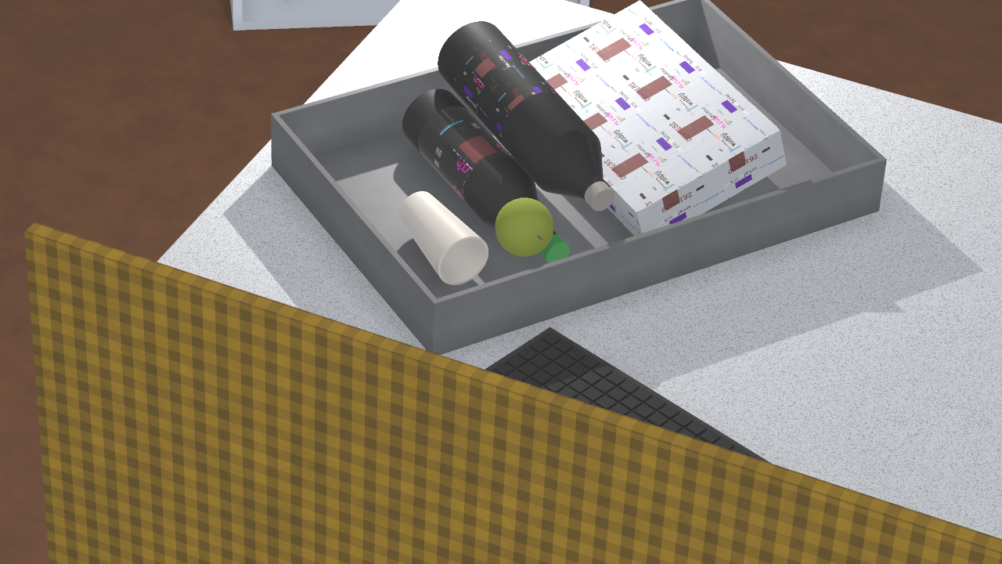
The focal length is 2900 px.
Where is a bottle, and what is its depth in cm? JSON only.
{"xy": [524, 113], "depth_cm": 332.0}
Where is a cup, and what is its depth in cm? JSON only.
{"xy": [444, 238], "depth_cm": 324.7}
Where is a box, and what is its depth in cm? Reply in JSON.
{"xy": [661, 119], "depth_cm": 340.3}
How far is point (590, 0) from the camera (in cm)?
530.3
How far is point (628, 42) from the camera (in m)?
3.508
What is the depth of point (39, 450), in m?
4.274
